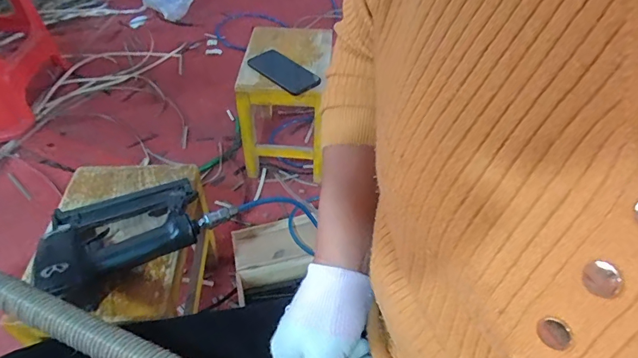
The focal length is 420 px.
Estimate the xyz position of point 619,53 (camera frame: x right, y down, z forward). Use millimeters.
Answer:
(98, -41, 137)

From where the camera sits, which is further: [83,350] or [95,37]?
[95,37]

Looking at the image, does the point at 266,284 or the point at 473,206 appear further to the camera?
the point at 266,284

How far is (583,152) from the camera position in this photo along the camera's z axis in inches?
5.84

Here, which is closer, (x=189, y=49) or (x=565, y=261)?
(x=565, y=261)

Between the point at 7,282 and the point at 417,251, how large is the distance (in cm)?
35.3

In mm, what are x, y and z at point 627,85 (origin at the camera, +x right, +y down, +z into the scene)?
(100, -30, 137)

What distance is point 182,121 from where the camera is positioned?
1.19m

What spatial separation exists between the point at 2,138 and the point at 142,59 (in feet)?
1.59

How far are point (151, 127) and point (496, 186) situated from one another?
3.698 feet

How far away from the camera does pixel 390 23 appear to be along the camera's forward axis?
215 mm

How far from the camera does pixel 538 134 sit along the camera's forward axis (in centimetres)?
15.6

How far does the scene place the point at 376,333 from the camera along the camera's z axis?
1.112ft

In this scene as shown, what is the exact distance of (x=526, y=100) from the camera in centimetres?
15.6

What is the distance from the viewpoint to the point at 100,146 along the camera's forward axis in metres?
1.09

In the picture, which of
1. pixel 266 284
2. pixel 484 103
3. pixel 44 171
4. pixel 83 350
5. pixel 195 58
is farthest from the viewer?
pixel 195 58

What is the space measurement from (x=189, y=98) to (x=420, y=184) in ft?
3.87

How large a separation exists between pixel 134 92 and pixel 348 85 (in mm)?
1072

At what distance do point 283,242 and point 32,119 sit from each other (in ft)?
2.50

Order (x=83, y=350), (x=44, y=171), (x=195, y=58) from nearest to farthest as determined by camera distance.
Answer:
(x=83, y=350) < (x=44, y=171) < (x=195, y=58)

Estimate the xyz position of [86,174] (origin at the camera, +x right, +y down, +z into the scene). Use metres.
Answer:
(-0.369, -0.007, 0.668)

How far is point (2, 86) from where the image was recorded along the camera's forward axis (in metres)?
1.06

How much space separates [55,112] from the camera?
1.15 meters
